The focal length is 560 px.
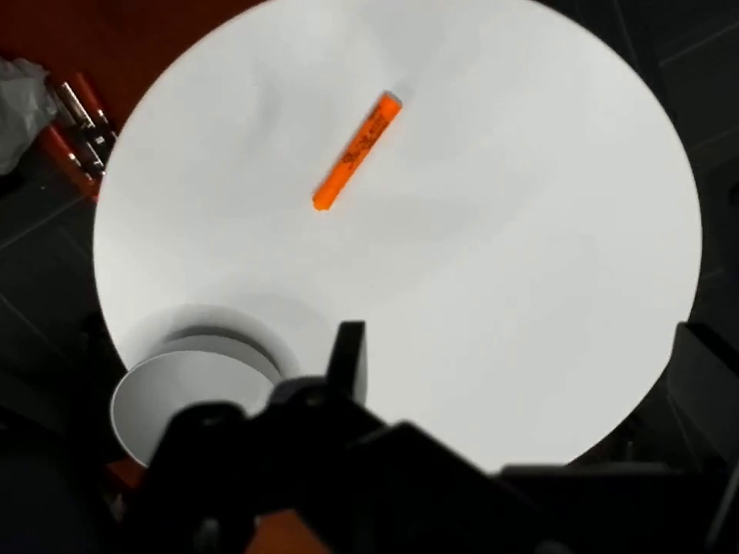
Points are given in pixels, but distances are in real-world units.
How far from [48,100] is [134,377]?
0.863 metres

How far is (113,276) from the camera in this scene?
0.562 metres

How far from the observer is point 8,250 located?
139.6 centimetres

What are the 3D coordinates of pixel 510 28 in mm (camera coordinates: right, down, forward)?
(117, -205, 459)

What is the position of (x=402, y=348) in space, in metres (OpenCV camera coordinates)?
(0.036, 0.077, 0.608)

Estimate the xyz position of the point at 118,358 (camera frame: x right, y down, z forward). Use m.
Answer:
(-0.642, 0.209, 1.504)

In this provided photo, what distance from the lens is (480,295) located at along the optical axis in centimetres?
57.7

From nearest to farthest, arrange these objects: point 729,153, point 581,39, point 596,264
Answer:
point 581,39 → point 596,264 → point 729,153

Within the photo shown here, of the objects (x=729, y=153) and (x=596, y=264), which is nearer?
(x=596, y=264)

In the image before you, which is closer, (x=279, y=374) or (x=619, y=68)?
(x=619, y=68)

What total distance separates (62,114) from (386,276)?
99.4 cm

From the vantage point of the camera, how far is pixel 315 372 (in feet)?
2.038

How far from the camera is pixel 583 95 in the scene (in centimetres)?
48.5

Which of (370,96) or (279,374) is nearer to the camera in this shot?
(370,96)

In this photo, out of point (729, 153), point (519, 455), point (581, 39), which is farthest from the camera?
point (729, 153)

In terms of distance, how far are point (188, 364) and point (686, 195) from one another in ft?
1.761

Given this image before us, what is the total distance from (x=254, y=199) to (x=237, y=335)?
153mm

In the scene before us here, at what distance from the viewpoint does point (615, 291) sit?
0.580 metres

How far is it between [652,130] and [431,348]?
1.003 ft

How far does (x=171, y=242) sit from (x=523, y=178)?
336 mm

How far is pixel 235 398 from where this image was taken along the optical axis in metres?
0.636

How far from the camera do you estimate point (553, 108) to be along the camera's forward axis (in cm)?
49.0

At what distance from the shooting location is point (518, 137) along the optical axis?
500 mm
